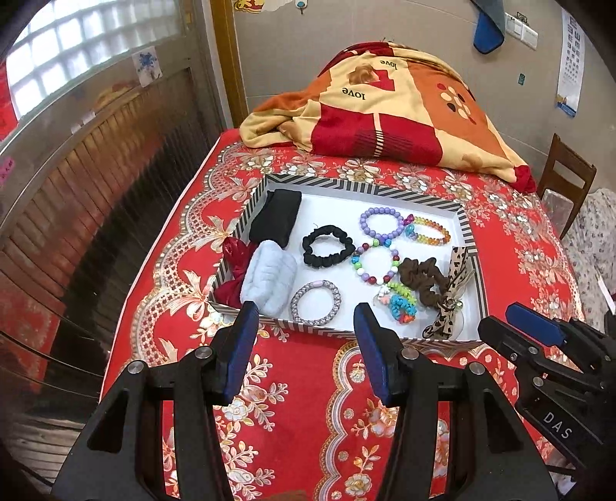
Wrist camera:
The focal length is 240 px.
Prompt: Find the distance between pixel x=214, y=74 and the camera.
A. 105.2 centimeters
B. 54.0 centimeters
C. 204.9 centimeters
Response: B.

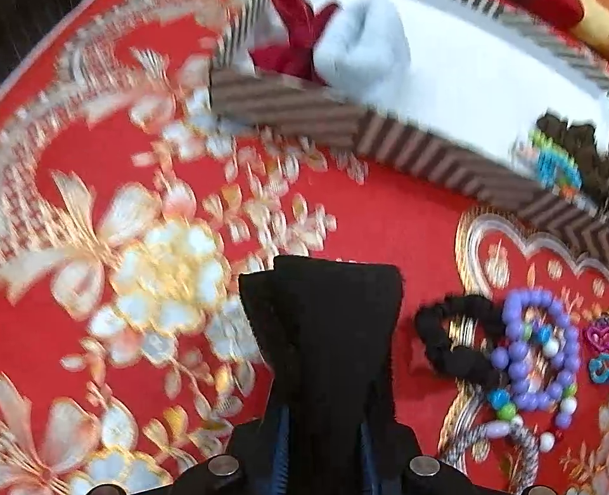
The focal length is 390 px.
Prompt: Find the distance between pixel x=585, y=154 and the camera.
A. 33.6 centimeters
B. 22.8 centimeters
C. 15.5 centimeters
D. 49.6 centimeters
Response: B.

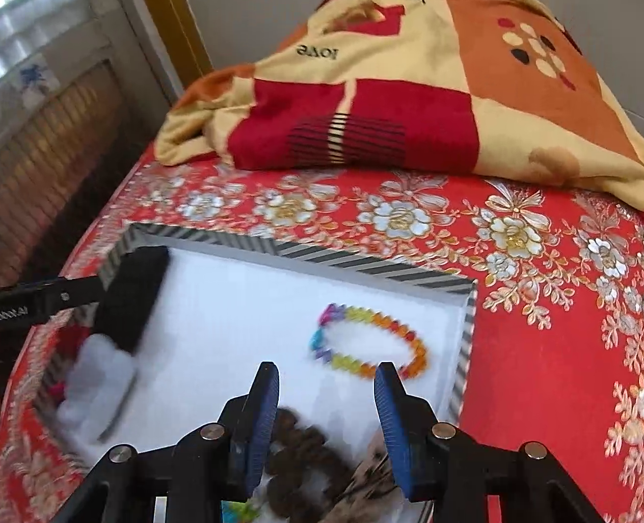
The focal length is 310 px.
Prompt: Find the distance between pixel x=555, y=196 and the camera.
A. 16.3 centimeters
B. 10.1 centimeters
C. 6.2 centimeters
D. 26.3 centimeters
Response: D.

